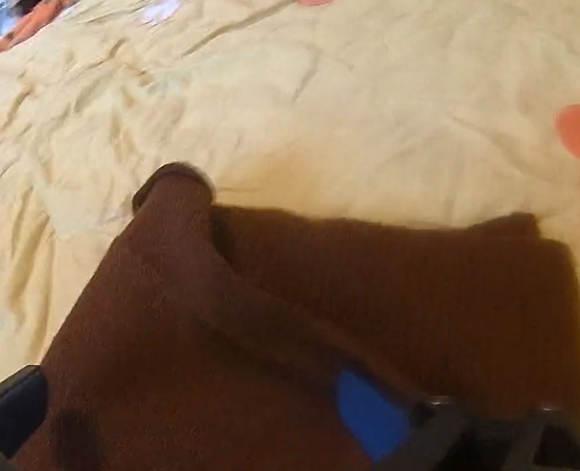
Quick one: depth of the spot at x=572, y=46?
22.8 centimetres
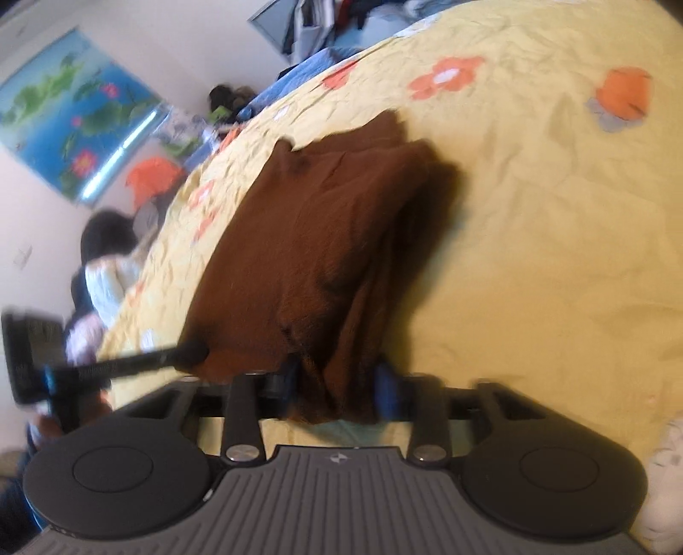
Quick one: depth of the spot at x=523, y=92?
18.8 centimetres
